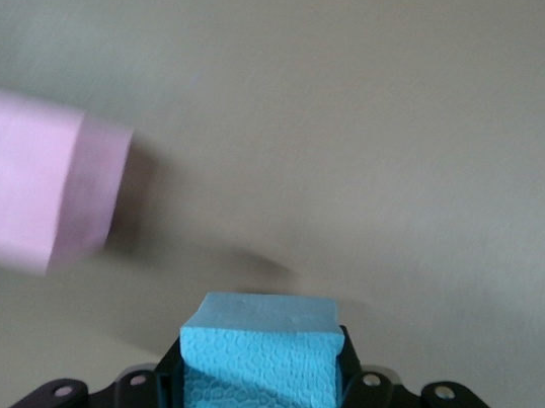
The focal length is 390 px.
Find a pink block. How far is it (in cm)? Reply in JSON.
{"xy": [33, 191], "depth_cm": 15.2}
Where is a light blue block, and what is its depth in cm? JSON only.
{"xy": [261, 363], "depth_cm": 13.2}
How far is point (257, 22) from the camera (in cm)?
20.5
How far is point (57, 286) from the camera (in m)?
0.214
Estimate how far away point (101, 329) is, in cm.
21.8
